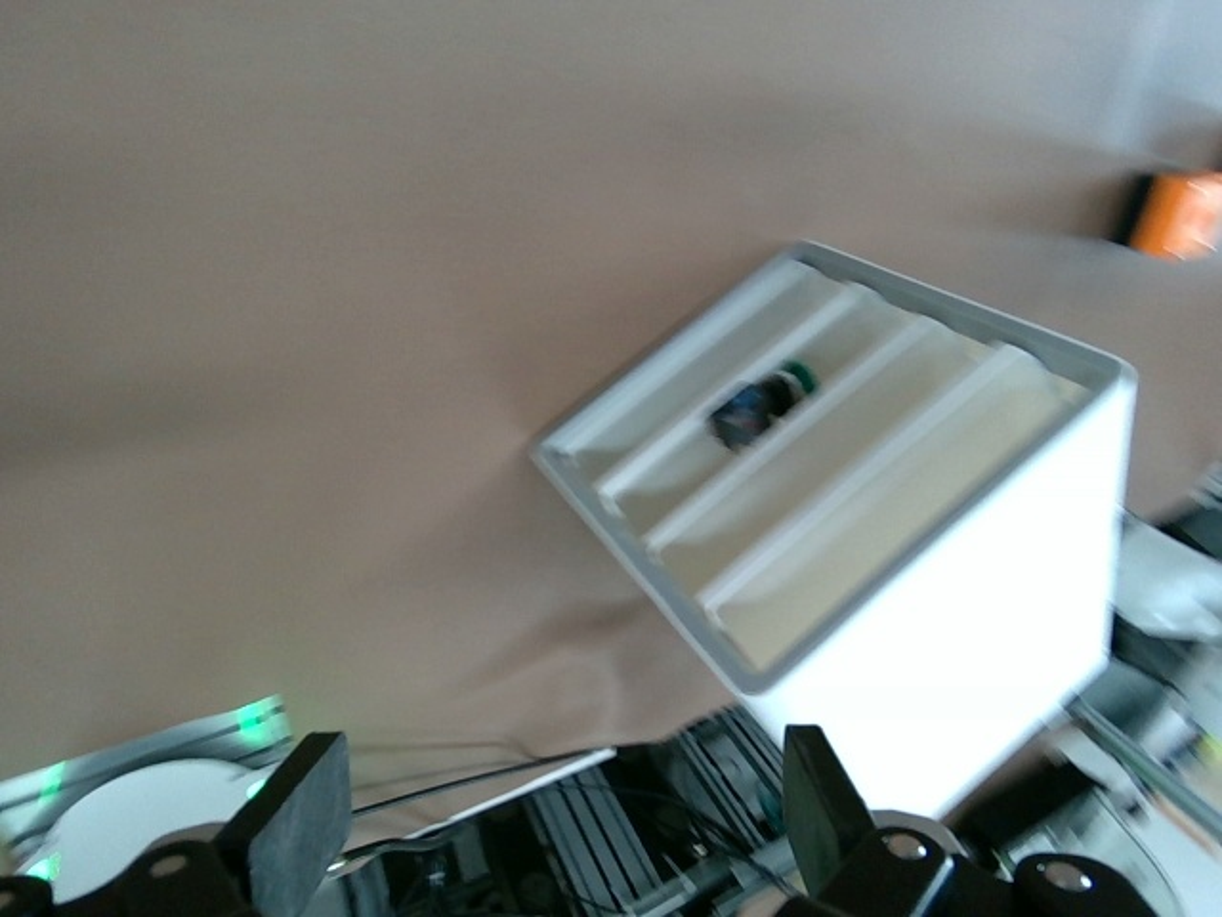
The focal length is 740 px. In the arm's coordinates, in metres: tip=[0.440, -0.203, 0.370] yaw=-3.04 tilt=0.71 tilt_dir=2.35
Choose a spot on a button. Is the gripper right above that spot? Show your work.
Button: pixel (764, 402)
Spot straight below the gripper: (288, 250)
Error right in the image ≈ 0.273 m
Error up in the image ≈ -0.125 m
Image right, in the arm's axes = (cos(yaw), sin(yaw)) = (cos(-3.04), sin(-3.04)) = (-0.995, -0.101)
Image up, in the arm's axes = (-sin(yaw), cos(yaw)) = (0.101, -0.995)
Move = error right · image right + error up · image up = 0.273 · (-0.995, -0.101) + (-0.125) · (0.101, -0.995) = (-0.284, 0.097) m
Goal = tip + move = (0.440, -0.203) + (-0.284, 0.097) = (0.156, -0.106) m
Distance to move = √((-0.284)² + 0.097²) = 0.300 m
Lined up (within 0.02 m)? 0.300 ≥ 0.02, so no
